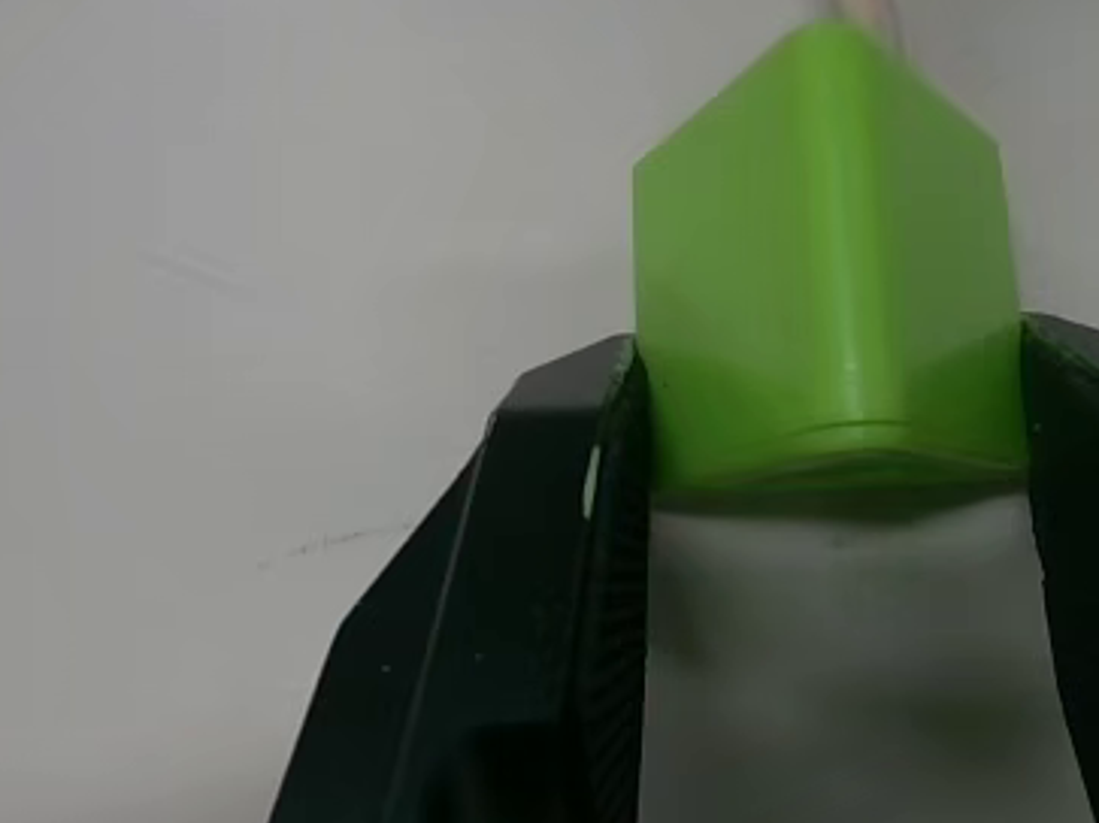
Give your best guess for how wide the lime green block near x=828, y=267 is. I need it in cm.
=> Around 3.0 cm across.
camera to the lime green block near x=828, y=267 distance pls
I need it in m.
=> Roughly 0.082 m from the viewpoint.
